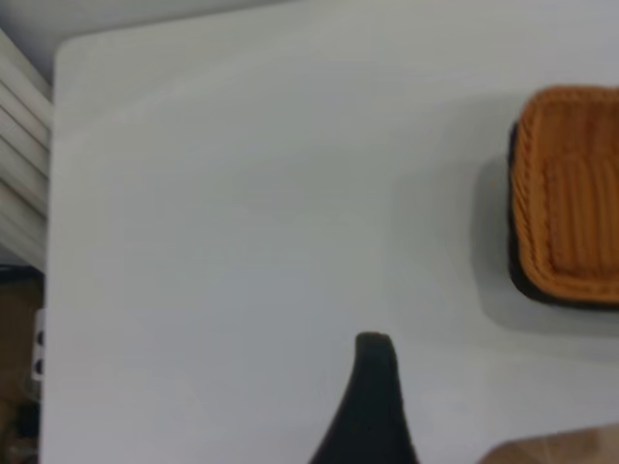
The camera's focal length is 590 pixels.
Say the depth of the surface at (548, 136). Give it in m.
0.598m
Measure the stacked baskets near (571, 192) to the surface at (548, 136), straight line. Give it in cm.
6.0cm
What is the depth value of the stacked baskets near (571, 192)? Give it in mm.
596mm
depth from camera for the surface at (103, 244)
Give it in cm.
67.7cm
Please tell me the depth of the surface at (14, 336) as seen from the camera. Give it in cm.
139.8cm
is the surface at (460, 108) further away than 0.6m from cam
yes
